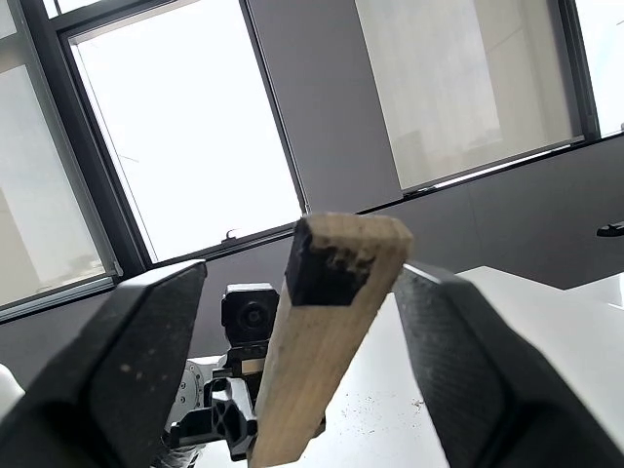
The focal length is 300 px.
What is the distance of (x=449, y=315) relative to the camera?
0.07m

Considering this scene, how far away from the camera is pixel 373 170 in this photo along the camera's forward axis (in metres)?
1.46

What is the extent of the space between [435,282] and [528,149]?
194.0 centimetres

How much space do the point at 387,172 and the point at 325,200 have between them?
335 mm

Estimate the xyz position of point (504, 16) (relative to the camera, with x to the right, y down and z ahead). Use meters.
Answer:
(1.004, -1.166, 1.454)

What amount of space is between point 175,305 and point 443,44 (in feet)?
6.20

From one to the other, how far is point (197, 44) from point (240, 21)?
0.771 feet

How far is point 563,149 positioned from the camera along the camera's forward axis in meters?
1.44

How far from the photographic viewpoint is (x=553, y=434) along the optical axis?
0.05 metres

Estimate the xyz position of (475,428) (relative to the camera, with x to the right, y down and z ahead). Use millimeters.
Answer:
(35, 36, 60)

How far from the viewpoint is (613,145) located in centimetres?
140.1

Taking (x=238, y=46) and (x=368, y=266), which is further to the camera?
(x=238, y=46)

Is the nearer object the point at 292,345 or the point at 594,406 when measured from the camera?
the point at 292,345

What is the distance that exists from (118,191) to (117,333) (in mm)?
1766

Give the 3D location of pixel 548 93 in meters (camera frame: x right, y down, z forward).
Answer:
(1.257, -0.806, 1.504)

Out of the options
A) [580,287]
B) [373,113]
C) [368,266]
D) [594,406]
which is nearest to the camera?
[368,266]

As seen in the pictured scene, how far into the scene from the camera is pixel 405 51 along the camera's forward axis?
1480 mm

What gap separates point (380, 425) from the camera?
43.8cm

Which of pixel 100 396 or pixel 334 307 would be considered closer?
pixel 100 396

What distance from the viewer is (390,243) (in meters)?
0.08

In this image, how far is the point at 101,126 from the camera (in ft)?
4.91

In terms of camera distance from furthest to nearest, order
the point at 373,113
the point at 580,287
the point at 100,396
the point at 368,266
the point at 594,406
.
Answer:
1. the point at 373,113
2. the point at 580,287
3. the point at 594,406
4. the point at 368,266
5. the point at 100,396

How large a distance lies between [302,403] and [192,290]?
2.72 inches
